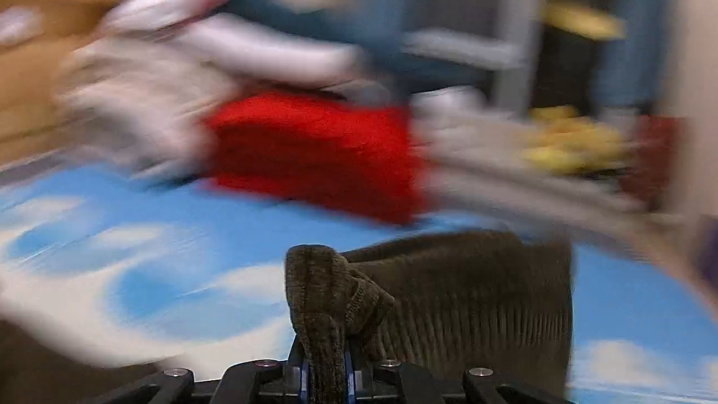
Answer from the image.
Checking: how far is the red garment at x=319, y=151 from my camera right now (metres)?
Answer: approximately 0.977 m
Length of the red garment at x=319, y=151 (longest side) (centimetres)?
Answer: approximately 52.6 cm
